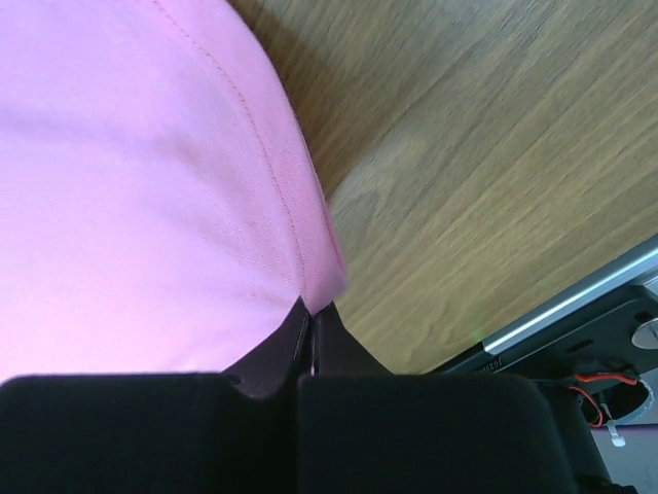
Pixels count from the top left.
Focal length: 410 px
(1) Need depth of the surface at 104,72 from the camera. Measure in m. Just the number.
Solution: 0.138
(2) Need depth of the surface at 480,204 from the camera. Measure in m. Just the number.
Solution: 0.170
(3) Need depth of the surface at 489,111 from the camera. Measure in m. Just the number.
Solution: 0.142
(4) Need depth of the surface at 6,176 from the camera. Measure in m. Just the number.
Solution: 0.173
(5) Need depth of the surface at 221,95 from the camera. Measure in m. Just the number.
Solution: 0.140
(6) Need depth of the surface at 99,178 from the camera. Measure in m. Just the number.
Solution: 0.170
